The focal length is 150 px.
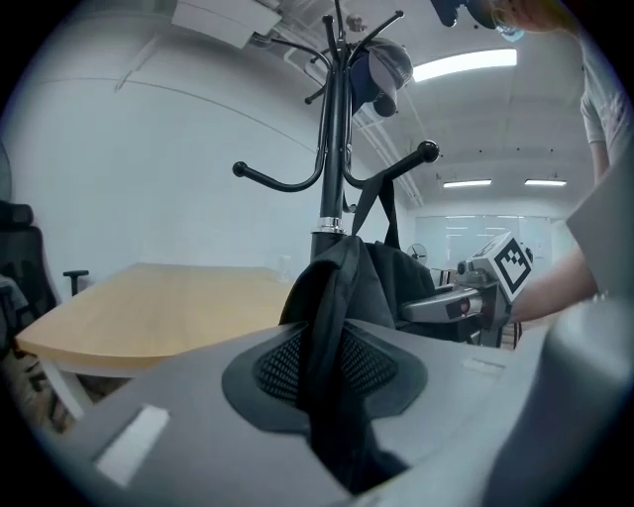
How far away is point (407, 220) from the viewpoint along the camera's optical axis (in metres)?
4.269

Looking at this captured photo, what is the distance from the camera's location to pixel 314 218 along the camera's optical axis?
1.670m

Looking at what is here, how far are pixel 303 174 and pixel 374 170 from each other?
193.3 cm

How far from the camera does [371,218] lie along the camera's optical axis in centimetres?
257.5

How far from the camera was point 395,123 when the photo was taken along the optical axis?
88.34 inches

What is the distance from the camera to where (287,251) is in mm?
1454

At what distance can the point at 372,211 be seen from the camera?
2611 millimetres

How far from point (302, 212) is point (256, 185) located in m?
0.547

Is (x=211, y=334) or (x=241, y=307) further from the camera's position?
(x=241, y=307)

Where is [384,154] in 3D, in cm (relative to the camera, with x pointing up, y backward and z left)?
(163.8, -216.5, -111.7)

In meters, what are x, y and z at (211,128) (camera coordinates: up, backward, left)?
(0.987, -0.837, 0.860)

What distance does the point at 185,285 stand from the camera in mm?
500

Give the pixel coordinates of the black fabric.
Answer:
(332,317)

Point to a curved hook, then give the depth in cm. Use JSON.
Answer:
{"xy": [402, 166], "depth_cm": 13.0}

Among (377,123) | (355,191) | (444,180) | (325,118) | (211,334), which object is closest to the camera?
(325,118)

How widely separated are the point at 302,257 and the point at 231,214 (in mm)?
820

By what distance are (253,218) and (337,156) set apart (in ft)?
3.827

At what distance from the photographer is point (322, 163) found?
0.665 ft

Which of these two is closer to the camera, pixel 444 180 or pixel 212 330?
pixel 212 330
